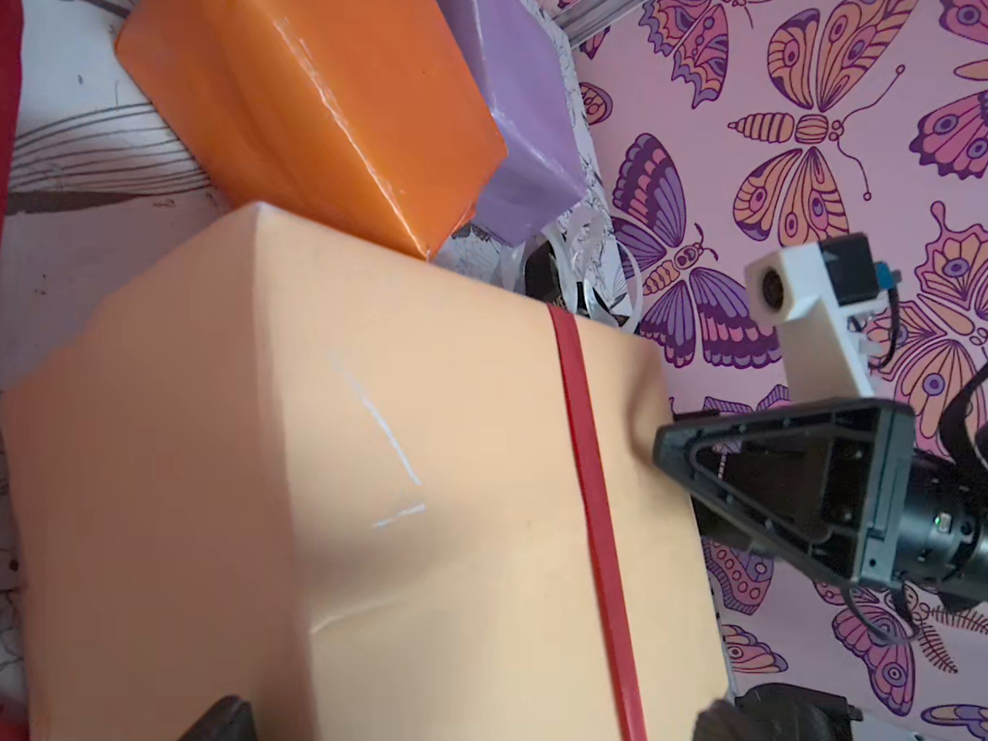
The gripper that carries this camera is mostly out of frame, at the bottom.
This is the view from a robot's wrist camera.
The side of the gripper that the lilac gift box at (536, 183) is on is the right.
